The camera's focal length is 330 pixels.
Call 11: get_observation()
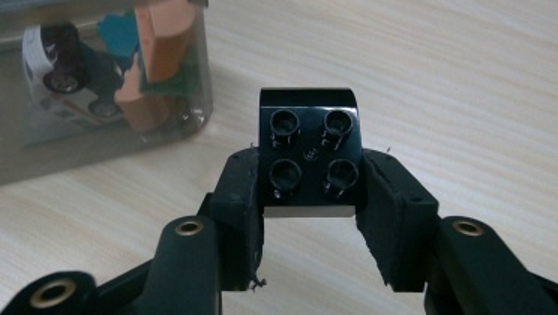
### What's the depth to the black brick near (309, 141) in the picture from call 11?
Approximately 9.8 cm.

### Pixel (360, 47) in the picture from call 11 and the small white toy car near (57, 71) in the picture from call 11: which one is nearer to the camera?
The small white toy car near (57, 71) in the picture from call 11.

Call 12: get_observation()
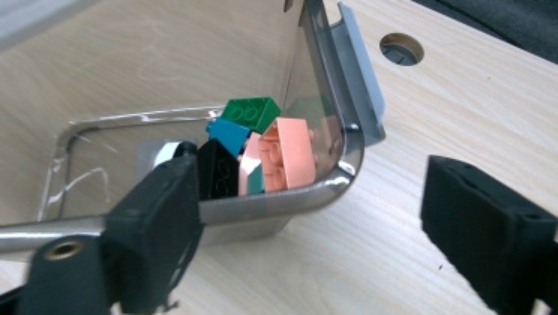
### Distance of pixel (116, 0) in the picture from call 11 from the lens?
Approximately 9.8 cm.

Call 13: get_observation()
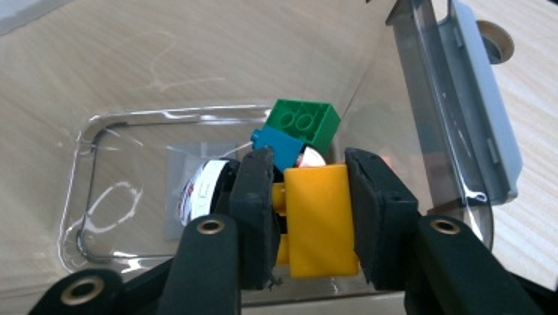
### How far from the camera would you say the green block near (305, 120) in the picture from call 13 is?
Approximately 22.8 cm.

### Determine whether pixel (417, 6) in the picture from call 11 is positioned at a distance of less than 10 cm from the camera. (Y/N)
N.

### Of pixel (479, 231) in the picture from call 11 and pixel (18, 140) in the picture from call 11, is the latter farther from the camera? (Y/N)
Y.

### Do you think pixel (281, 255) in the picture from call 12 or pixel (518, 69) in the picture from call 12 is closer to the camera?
Pixel (281, 255) in the picture from call 12.

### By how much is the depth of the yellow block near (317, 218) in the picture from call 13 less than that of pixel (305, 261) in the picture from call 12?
15.9 cm.

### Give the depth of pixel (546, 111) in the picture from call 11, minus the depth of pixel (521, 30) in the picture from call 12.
-109.2 cm.

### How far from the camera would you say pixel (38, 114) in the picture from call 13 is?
Approximately 25.7 cm.

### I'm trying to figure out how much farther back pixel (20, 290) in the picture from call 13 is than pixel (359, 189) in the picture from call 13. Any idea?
Approximately 12.9 cm.

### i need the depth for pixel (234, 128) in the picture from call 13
Approximately 25.3 cm.

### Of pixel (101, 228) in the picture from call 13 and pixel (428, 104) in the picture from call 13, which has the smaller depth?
Pixel (428, 104) in the picture from call 13.

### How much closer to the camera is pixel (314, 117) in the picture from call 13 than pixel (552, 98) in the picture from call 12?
11.3 cm.

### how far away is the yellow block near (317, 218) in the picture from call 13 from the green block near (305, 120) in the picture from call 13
Approximately 14.3 cm.

